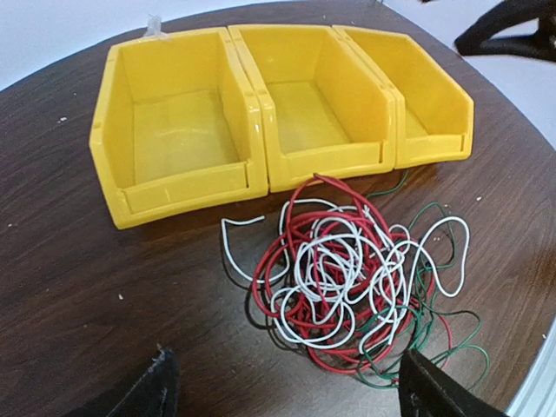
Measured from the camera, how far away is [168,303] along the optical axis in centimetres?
19.8

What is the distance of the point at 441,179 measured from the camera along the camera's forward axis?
0.30 m

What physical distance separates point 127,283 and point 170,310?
4.2cm

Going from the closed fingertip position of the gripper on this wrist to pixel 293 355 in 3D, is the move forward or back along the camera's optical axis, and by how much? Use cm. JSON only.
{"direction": "forward", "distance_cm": 10.1}

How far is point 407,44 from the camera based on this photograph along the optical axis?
315 millimetres

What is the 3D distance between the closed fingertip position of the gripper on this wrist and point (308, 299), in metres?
0.11

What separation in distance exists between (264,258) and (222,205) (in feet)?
0.20

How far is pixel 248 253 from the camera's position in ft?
0.75

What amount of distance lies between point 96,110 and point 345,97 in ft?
0.77

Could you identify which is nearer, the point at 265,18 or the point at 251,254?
the point at 251,254

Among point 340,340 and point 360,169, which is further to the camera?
point 360,169

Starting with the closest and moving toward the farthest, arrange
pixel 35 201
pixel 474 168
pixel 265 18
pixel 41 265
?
pixel 41 265
pixel 35 201
pixel 474 168
pixel 265 18

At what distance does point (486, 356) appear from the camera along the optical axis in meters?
0.21

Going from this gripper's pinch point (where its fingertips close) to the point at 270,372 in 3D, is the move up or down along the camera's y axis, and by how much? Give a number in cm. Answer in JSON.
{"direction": "down", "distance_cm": 5.6}

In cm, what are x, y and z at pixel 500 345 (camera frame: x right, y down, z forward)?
(21.0, 12.4, 21.3)

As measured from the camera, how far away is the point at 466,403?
2.16 inches

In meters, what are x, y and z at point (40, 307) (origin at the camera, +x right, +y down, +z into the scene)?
(-0.201, 0.073, 0.175)

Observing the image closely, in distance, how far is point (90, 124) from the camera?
0.27 m

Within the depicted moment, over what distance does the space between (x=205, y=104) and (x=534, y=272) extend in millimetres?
432

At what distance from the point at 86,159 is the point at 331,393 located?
306 mm

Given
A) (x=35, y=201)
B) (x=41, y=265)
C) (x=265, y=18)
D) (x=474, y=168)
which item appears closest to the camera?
(x=41, y=265)

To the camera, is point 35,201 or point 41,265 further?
point 35,201

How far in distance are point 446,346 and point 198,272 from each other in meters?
0.21

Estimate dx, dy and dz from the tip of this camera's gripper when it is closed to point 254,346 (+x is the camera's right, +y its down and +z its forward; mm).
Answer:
(-23, 38, 101)

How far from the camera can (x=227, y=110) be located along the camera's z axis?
275 millimetres

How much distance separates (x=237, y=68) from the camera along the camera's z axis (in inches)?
8.57

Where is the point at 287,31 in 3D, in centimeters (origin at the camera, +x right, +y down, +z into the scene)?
(0.2, -19.8, 27.0)
